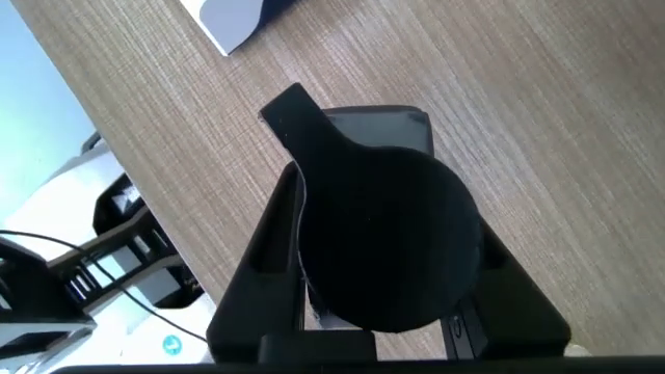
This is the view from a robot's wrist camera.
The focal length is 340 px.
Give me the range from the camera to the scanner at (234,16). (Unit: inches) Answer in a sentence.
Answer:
Seen from the camera, the scanner at (234,16) lies at a depth of 7 inches.
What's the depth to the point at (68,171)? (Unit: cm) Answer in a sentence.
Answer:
In camera coordinates, the point at (68,171) has a depth of 81 centimeters.
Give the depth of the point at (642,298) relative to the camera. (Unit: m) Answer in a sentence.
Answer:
The distance from the camera to the point at (642,298) is 0.19 meters.
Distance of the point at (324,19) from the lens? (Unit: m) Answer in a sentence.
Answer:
The point at (324,19) appears at a camera distance of 0.21 meters.
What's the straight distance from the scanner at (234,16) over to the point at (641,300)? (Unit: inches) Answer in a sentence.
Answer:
The direct distance between the scanner at (234,16) and the point at (641,300) works out to 11 inches.
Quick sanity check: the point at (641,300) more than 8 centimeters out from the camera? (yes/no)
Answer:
yes
